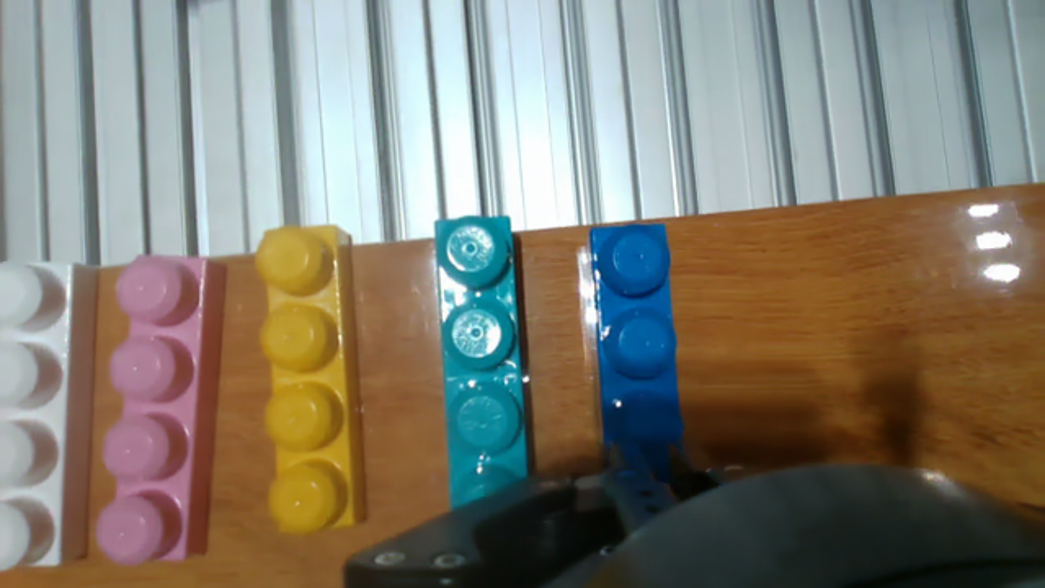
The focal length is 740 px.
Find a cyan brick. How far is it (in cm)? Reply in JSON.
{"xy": [482, 360], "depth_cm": 27.6}
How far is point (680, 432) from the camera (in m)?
0.281
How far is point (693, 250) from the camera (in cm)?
33.5
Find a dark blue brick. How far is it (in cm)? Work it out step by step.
Position in the image: (634, 353)
Endpoints: (599, 356), (675, 351)
Apparent size = √((675 - 599)² + (356 - 351)²) = 76 px
Actual size ≈ 3.1 cm
Depth = focal length · actual size / apparent size = 740 · 3.1 / 76 = 30.2 cm
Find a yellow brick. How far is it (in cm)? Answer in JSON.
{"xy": [302, 384], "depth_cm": 29.6}
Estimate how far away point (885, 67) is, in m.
0.345
